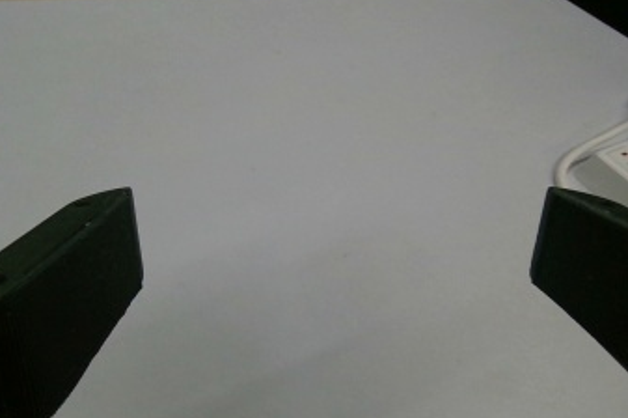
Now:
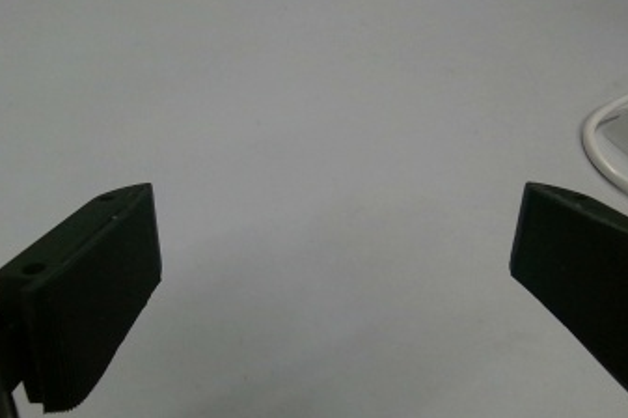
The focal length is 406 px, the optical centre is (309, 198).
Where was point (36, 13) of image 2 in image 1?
[41, 58]
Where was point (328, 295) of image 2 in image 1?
[318, 337]
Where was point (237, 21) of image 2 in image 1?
[233, 64]
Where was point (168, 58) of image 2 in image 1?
[167, 103]
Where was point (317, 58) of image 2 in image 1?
[308, 102]
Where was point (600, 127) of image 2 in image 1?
[572, 169]
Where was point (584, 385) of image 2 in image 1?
out of view
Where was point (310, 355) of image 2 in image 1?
[301, 395]
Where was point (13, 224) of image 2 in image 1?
hidden
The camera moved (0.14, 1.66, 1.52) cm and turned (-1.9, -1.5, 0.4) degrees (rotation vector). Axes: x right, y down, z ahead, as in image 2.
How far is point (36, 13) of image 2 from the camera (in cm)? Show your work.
In image 1: (41, 58)
Lens distortion: small
With the camera's turn undone = (41, 58) rotated by (1.9, 1.5, -0.4) degrees = (52, 47)
Disparity in y = 47 - 13 = 34 px
Pixels from centre = 47 - 198 = -151 px
Depth = (focal length * move down - pixels from centre * move ahead) / disparity = (406 * 1.66 - (-151) * 1.52) / 34 = (673.96 - (-229.52)) / 34 = 903.48 / 34 = 26.6 cm
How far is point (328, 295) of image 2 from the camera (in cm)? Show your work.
In image 1: (318, 337)
Lens distortion: small
With the camera's turn undone = (318, 337) rotated by (1.9, 1.5, -0.4) degrees = (329, 322)
Disparity in y = 322 - 295 = 27 px
Pixels from centre = 322 - 198 = 124 px
Depth = (focal length * move down - pixels from centre * move ahead) / disparity = (406 * 1.66 - 124 * 1.52) / 27 = (673.96 - 188.48) / 27 = 485.48 / 27 = 18.0 cm
